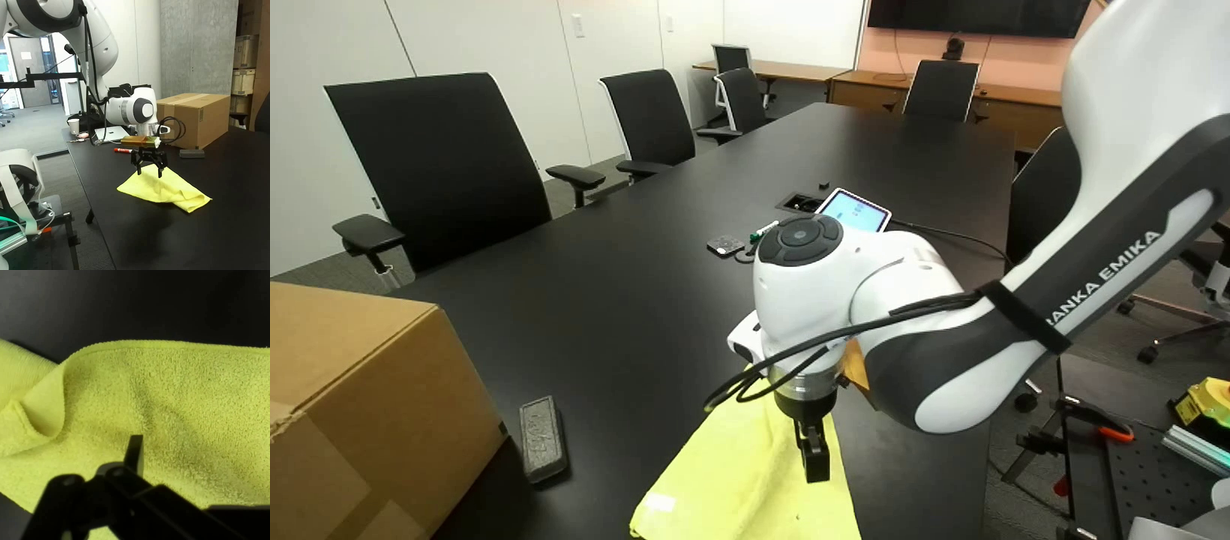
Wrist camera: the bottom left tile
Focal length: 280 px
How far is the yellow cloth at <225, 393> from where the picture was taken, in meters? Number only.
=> 0.219
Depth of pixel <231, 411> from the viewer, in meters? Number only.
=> 0.222
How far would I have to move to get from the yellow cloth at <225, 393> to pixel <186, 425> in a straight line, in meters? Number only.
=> 0.042
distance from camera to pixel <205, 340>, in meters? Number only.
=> 0.215
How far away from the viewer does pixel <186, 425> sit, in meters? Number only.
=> 0.229
